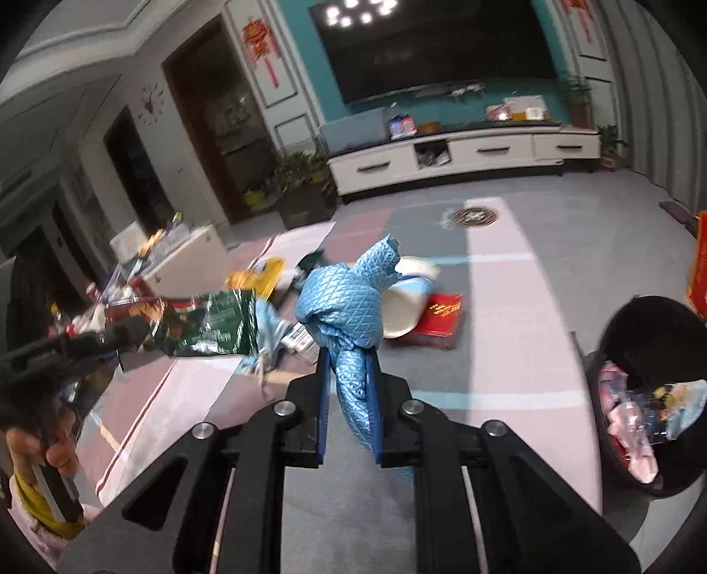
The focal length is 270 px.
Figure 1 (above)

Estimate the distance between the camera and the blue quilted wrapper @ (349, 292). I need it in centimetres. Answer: 11.4
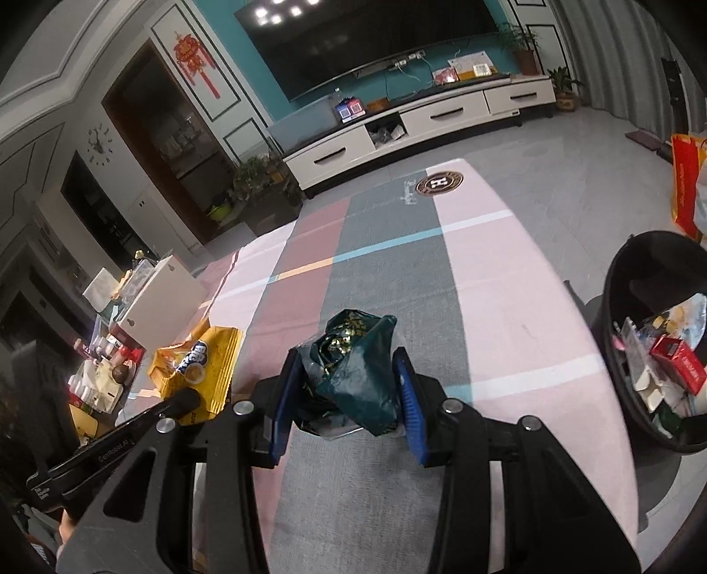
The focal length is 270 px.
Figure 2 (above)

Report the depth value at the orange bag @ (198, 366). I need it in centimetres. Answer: 19.0
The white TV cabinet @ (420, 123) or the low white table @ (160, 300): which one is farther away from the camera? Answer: white TV cabinet
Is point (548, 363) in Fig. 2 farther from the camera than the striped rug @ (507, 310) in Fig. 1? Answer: No.
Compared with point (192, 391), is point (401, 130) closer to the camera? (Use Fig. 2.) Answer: No.
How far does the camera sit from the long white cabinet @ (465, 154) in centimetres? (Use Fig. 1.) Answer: 152.3
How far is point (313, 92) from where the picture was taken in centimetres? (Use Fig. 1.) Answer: 171.1
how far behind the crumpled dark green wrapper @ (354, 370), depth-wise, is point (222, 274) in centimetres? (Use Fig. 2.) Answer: 46.0
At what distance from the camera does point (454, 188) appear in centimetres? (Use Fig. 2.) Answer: 37.6
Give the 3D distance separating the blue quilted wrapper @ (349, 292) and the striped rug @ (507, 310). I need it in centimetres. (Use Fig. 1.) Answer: 22.2
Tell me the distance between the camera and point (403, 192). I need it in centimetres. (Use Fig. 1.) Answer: 184.1
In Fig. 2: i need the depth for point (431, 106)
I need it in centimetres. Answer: 139.6
